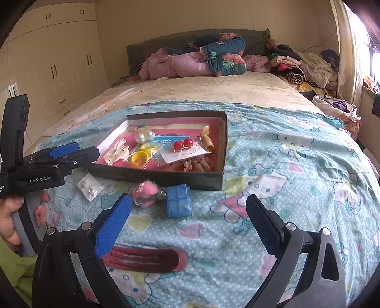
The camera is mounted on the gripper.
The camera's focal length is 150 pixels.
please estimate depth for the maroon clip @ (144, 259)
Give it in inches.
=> 5.4
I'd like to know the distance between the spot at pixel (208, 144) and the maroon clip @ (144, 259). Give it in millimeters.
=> 209
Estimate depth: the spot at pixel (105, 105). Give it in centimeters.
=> 73.2
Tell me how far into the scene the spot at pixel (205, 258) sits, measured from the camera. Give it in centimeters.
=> 13.6
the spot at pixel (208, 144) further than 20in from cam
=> No.
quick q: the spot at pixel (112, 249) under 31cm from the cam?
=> Yes.
